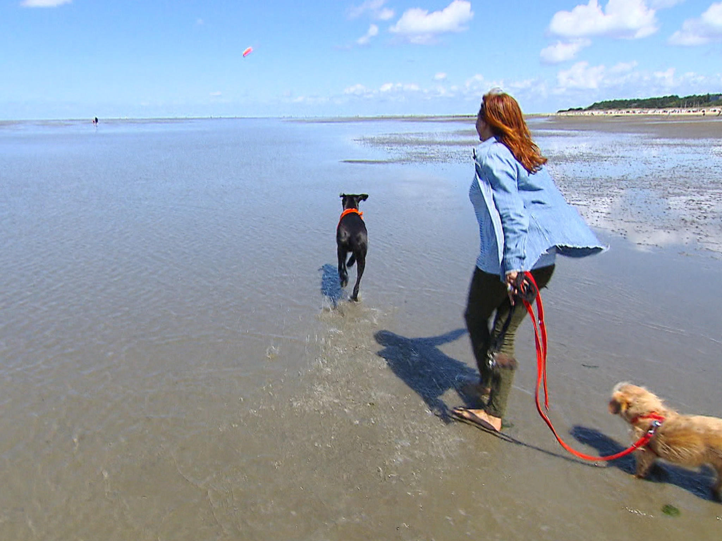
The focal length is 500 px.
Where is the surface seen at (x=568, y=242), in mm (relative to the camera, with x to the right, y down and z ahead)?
(1330, -180, 3209)

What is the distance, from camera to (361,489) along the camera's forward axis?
3119 mm

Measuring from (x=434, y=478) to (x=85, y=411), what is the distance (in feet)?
8.79

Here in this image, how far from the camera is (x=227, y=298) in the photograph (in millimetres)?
6027

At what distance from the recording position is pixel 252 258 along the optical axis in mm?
7512

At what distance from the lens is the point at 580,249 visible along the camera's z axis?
3244 mm

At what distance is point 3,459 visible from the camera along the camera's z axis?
132 inches

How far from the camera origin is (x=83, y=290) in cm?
613

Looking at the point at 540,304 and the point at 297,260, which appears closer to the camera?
the point at 540,304

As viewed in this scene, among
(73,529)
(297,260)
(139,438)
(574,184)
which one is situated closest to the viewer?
(73,529)

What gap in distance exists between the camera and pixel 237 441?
11.6ft

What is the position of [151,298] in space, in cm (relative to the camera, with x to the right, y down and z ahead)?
(-250, 33, 597)

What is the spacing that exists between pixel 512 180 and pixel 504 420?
6.03 feet

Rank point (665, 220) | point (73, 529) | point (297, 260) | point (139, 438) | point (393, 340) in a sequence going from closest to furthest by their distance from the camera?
point (73, 529)
point (139, 438)
point (393, 340)
point (297, 260)
point (665, 220)

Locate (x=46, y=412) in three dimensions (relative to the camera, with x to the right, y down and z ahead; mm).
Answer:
(-2411, 1088, 3830)

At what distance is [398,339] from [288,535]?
103 inches

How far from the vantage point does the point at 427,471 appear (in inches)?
130

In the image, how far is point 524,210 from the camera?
3.15m

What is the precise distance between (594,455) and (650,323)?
2471mm

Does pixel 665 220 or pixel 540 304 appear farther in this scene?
pixel 665 220

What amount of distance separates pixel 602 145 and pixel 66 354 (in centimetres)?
2752

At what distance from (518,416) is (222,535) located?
2.30 metres

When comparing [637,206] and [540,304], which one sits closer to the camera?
[540,304]
